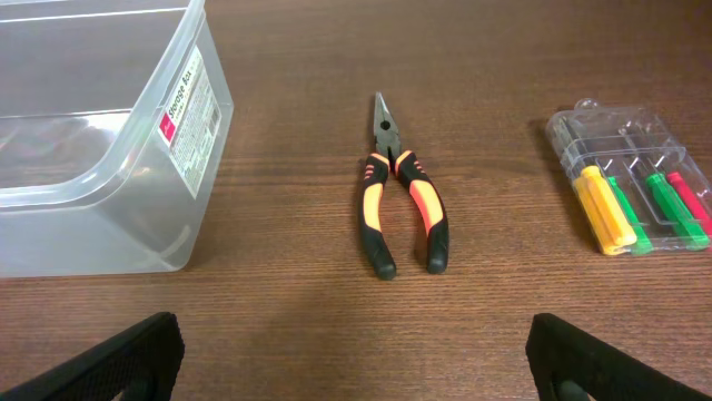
Which direction, left or right, aligns the end effector with the white label?
A. right
B. left
Answer:
B
Horizontal alignment with the pliers requires moving which way, left or right?
A. right
B. left
Answer:
A
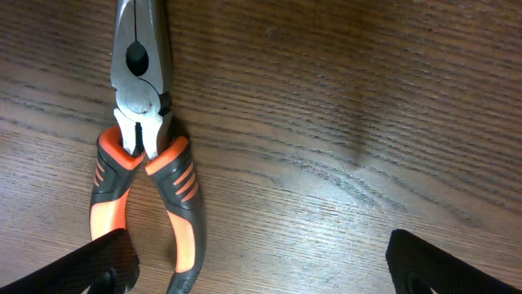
Which direction, left or right, aligns the end effector with the pliers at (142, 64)?
A. right
B. left
Answer:
B
